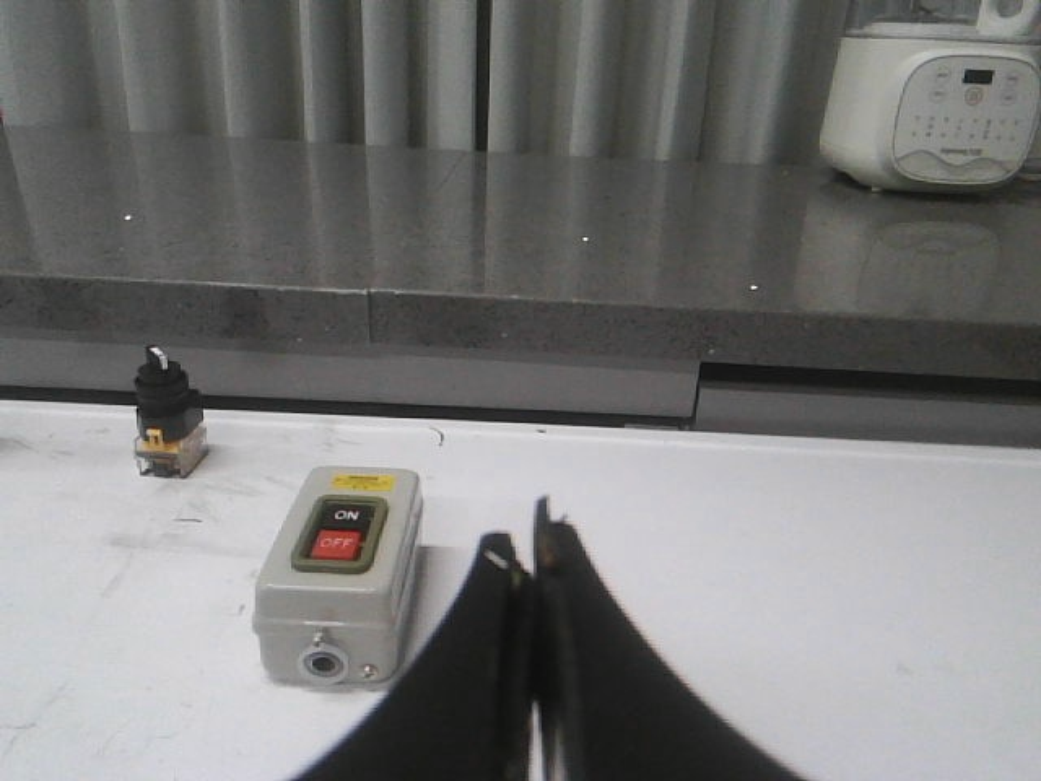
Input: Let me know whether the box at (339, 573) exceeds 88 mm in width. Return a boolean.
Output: false
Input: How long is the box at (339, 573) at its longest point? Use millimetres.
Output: 105
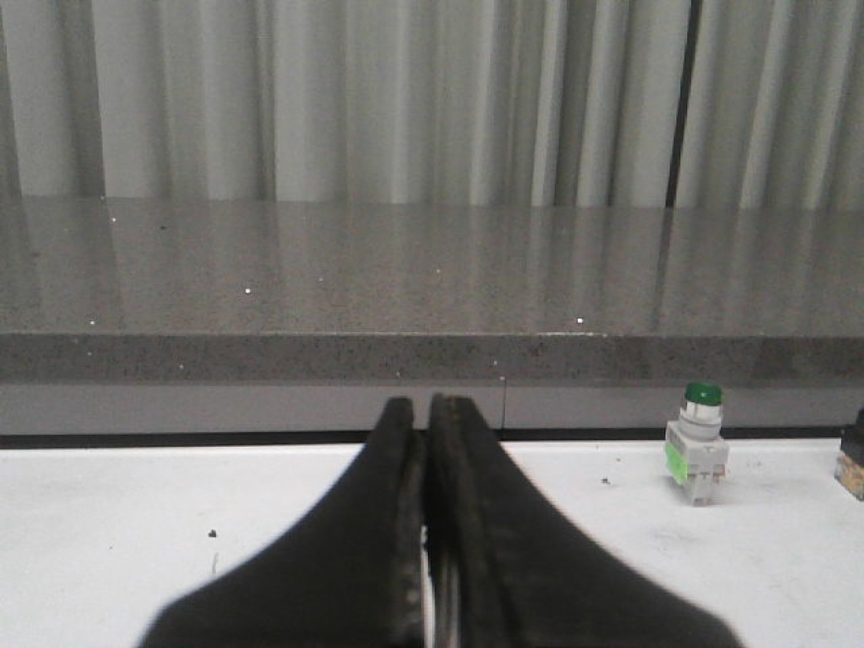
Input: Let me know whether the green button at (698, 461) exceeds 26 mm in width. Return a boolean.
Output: true
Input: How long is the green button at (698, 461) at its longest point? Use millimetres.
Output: 85
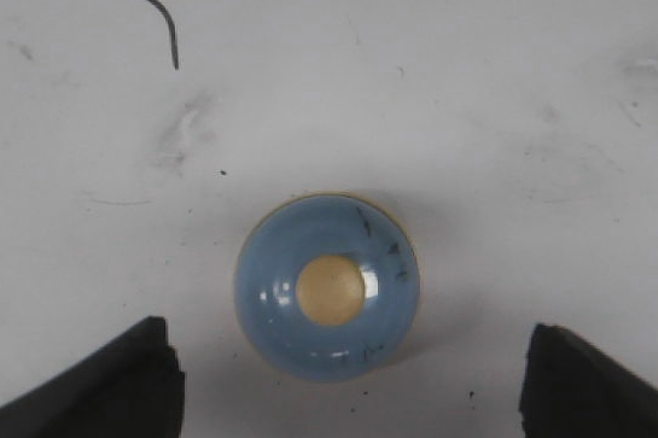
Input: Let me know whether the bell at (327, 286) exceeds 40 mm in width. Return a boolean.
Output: true
